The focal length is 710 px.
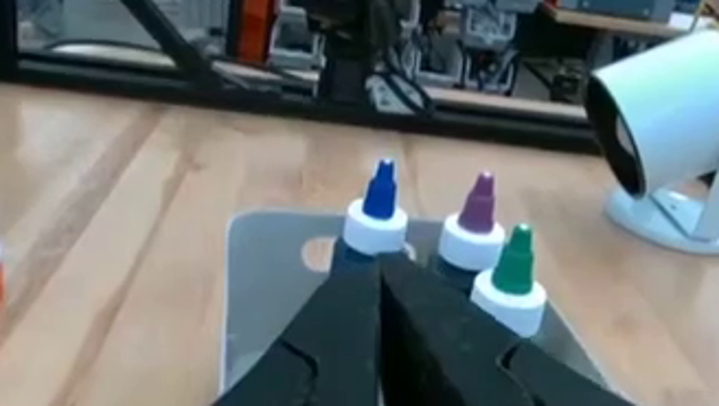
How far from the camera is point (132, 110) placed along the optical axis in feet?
2.21

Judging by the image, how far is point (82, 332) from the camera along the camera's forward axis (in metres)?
0.37

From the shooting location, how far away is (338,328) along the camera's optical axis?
0.08 meters

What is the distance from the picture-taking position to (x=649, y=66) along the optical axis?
21.38 inches

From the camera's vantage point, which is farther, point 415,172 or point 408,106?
point 408,106

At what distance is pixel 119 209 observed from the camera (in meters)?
0.49

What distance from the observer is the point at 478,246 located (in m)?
0.31

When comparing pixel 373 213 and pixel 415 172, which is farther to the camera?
pixel 415 172

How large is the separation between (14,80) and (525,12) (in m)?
1.77

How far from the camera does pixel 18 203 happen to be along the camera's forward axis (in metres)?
0.48

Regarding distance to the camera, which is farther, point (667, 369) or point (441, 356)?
point (667, 369)

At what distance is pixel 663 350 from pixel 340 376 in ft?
1.38

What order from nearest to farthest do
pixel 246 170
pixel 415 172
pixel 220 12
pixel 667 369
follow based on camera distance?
pixel 667 369
pixel 246 170
pixel 415 172
pixel 220 12

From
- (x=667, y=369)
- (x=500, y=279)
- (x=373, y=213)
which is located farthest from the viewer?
(x=667, y=369)

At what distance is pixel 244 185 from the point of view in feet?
1.84

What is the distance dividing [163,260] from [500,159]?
1.221 ft

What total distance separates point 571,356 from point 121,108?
521 millimetres

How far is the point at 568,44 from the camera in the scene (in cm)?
239.8

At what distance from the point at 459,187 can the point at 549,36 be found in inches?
74.63

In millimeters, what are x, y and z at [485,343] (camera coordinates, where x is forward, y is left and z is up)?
(77, -13, -15)

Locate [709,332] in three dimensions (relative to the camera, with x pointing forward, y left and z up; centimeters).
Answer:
(47.0, -21.8, -8.0)

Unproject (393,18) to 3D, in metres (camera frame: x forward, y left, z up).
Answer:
(0.697, -0.033, 0.181)

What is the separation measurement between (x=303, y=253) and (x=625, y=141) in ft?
1.09
